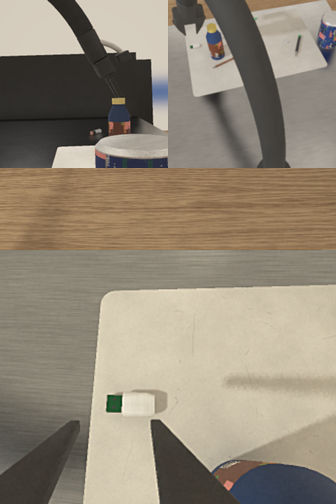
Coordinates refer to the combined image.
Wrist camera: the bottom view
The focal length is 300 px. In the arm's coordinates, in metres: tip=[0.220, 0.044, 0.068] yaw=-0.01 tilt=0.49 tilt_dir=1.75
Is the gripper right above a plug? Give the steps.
Plug: at (131, 404)
Going straight down, the gripper lands at: (135, 435)
Offset right in the picture: about -0.001 m
Offset up in the picture: about 0.020 m
Picture right, in the arm's axes = (cos(yaw), sin(yaw)) = (cos(-0.01), sin(-0.01)) = (1.000, -0.010)
Picture up, in the arm's axes = (-sin(yaw), cos(yaw)) = (0.010, 1.000)
Move = offset right * picture right + offset up * picture up = -0.001 * (1.000, -0.010) + 0.020 * (0.010, 1.000) = (-0.001, 0.020) m
Goal = tip + move = (0.220, 0.044) + (-0.001, 0.020) = (0.219, 0.064) m
Length of the move = sqrt((-0.001)^2 + 0.020^2) = 0.02002 m
Lined up (within 0.02 m)? 0.02002 >= 0.02, so no
